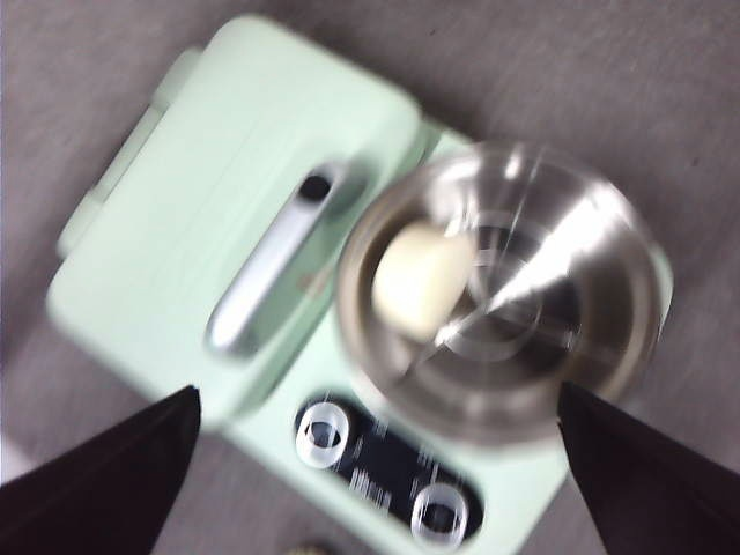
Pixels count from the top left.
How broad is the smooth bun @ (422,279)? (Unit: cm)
The smooth bun @ (422,279) measures 4.6 centimetres across.
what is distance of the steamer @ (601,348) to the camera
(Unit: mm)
From where the picture was taken, the steamer @ (601,348) is about 261 millimetres away.
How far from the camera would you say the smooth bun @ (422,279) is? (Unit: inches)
The range from the camera to the smooth bun @ (422,279) is 10.1 inches.
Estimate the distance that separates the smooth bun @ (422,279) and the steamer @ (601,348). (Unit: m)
Straight-line distance, the smooth bun @ (422,279) to the steamer @ (601,348): 0.096 metres.
